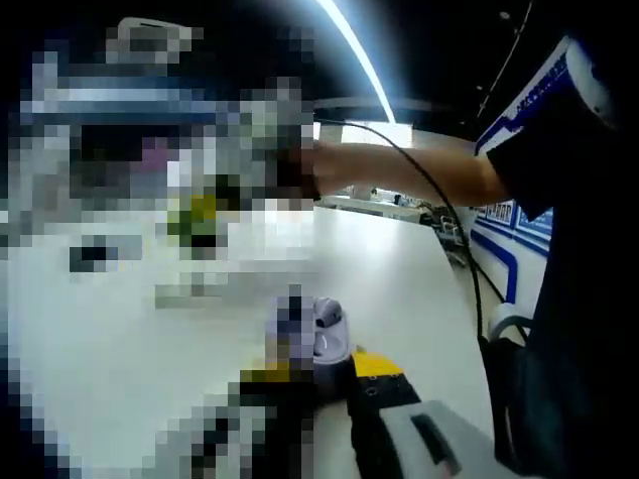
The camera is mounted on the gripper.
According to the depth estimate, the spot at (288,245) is 33.9 cm from the camera.
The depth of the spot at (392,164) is 26.6 cm.
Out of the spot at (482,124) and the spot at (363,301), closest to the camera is the spot at (363,301).
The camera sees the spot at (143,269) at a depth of 19.0 cm.
